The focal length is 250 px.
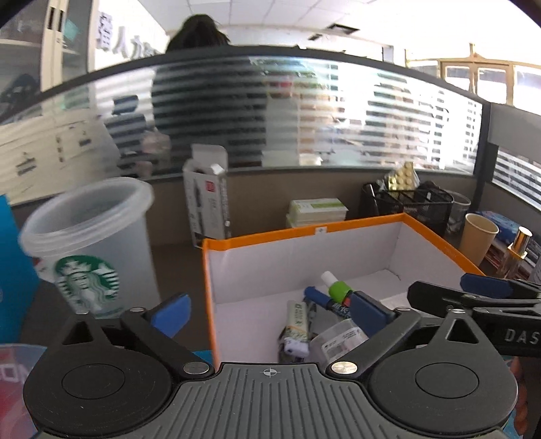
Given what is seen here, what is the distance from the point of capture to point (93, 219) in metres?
0.174

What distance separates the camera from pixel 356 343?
0.662 ft

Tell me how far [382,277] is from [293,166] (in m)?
0.244

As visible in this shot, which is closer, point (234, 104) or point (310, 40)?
point (234, 104)

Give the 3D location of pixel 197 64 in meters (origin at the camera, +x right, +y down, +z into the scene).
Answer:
(-0.119, -0.273, 0.328)

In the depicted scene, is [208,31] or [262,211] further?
[208,31]

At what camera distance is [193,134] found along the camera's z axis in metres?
0.387

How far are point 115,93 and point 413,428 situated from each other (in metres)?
0.499

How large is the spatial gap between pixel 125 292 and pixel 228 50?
37.7 centimetres

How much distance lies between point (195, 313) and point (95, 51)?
4.737 ft

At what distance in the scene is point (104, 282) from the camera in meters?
0.200

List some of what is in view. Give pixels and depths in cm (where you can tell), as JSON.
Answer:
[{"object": "open carton", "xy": [208, 199], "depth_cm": 37.9}, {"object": "green-capped bottle", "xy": [338, 287], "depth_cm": 30.1}, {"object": "glass partition", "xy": [271, 111]}, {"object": "clear labelled container", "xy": [338, 341]}, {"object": "orange-rimmed white box", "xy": [304, 233], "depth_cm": 30.5}, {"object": "small tube", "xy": [297, 321], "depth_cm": 25.6}]

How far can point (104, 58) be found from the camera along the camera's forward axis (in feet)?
4.766

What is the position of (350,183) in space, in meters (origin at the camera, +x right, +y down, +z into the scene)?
(0.153, -0.097, 0.466)

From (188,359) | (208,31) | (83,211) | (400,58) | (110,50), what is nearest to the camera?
(188,359)

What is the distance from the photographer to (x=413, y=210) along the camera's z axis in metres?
0.398

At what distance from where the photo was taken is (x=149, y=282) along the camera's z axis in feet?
0.871

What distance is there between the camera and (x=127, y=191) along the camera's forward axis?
0.251 m
